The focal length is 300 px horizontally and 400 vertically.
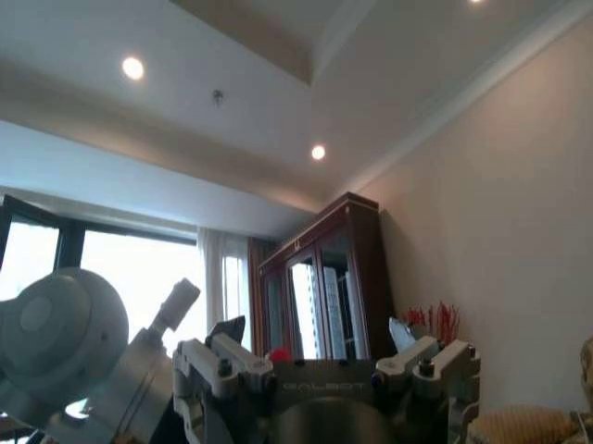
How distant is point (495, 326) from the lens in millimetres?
1941

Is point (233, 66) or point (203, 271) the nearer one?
point (233, 66)

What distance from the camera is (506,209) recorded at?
1.968 metres

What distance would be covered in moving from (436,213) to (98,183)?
274.4 cm

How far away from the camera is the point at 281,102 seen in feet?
7.516

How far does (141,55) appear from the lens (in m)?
1.871

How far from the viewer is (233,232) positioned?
11.455 feet

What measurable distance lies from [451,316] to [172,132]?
94.83 inches

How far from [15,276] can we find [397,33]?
10.420 feet

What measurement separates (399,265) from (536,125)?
1193 millimetres

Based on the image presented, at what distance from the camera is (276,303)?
3276 mm

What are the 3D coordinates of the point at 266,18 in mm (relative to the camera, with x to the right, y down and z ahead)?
(-214, -996, 1907)

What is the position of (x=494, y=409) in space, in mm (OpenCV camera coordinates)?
(1230, 874, 1876)

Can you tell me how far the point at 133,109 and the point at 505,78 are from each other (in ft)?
8.710

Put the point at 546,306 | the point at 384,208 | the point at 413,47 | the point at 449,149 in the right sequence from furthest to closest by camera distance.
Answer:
the point at 384,208, the point at 449,149, the point at 413,47, the point at 546,306

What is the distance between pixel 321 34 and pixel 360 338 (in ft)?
5.446

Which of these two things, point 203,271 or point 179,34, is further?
point 203,271

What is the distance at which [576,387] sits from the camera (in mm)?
1597

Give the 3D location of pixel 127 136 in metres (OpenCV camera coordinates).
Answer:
(-1.305, -0.507, 2.252)

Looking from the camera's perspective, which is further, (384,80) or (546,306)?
(384,80)

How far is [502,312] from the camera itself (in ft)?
6.290

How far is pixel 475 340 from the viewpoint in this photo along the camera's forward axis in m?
1.958

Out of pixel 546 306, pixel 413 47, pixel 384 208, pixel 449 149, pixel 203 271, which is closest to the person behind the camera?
pixel 546 306
